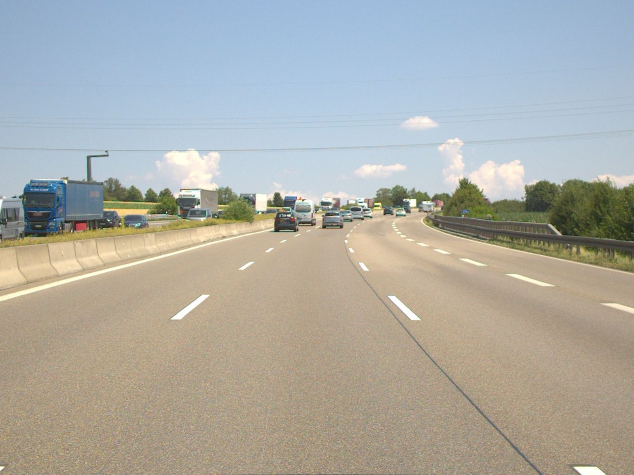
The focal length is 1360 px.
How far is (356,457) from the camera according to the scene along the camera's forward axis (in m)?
8.72

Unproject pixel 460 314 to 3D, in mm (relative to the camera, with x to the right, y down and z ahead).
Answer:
(2278, 1215, 21581)

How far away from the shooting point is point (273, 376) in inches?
516

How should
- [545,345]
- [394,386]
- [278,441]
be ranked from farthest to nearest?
[545,345], [394,386], [278,441]

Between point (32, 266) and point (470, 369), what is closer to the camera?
point (470, 369)

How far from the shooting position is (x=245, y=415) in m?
10.5

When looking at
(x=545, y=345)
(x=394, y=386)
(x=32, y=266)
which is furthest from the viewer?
(x=32, y=266)

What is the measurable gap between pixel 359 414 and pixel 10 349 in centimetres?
612

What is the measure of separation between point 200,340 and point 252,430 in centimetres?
701

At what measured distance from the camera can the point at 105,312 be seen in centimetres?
2123

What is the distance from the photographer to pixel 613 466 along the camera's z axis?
852cm

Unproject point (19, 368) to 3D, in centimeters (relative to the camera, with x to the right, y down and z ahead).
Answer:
(-299, 130, 1362)

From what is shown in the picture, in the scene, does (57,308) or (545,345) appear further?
(57,308)

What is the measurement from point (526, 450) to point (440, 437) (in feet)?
2.46

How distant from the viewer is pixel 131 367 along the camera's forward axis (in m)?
13.7

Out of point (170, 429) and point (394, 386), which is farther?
point (394, 386)

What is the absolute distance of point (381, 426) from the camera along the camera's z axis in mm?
10064

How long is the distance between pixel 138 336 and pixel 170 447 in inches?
329

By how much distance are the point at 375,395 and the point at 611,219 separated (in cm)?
5426

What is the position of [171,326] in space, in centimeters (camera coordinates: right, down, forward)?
(-202, 123, 1881)

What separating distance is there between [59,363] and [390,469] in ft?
21.2

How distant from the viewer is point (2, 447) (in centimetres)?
900

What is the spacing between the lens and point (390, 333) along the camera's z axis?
18.1 metres
